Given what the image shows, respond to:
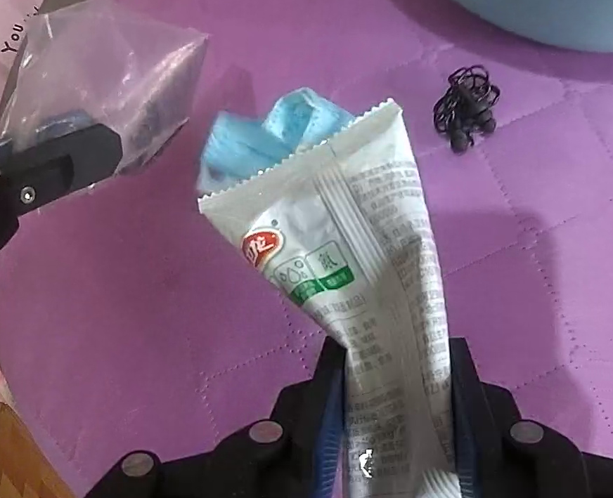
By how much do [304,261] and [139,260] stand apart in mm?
167

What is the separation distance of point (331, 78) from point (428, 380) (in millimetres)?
190

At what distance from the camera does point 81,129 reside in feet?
0.413

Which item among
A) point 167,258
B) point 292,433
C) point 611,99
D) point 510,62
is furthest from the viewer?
point 167,258

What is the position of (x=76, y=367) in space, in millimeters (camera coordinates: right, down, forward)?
(-157, 77, 252)

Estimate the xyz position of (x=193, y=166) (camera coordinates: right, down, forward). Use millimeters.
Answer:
(-69, -48, 252)

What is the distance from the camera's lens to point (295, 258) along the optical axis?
0.118m

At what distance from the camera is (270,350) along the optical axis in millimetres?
209

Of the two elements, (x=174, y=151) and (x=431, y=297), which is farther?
(x=174, y=151)

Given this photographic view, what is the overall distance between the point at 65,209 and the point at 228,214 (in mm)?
223

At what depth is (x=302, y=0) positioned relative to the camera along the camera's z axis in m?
0.259

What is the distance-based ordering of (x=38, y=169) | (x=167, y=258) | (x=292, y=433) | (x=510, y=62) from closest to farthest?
(x=292, y=433)
(x=38, y=169)
(x=510, y=62)
(x=167, y=258)

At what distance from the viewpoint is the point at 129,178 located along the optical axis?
0.879 feet

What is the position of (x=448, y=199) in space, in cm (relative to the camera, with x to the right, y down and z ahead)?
(6.7, -2.3, 19.6)

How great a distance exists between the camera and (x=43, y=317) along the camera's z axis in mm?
274

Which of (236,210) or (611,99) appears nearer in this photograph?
(236,210)

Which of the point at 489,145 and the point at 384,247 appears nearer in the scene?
the point at 384,247

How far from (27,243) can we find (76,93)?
0.240 metres

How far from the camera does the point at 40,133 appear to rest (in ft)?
0.398

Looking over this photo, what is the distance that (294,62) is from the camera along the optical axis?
247 millimetres

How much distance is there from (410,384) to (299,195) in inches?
2.34

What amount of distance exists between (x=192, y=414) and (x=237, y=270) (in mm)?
82

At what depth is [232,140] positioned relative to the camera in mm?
195
